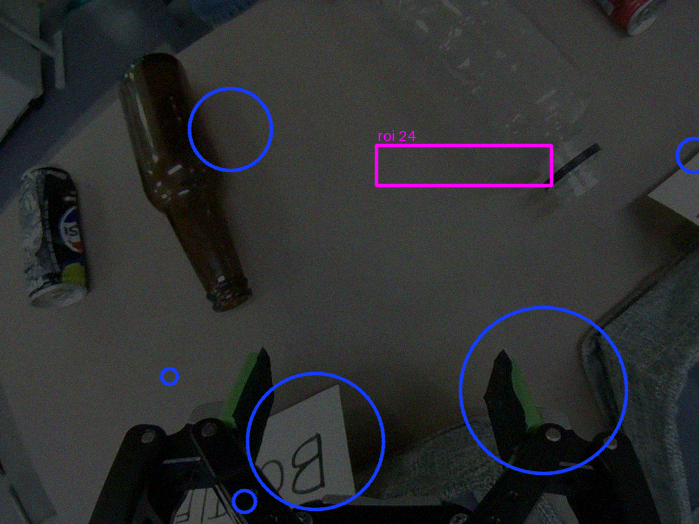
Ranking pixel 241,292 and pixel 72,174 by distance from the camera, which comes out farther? Pixel 72,174
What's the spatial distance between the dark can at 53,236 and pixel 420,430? 12.0 inches
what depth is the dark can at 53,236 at 9.9 inches
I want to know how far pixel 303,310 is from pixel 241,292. 1.7 inches
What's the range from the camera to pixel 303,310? 9.8 inches
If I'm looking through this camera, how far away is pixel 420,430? 9.0 inches
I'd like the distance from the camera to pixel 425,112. 9.8 inches
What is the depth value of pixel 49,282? 9.4 inches
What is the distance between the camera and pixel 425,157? 9.7 inches
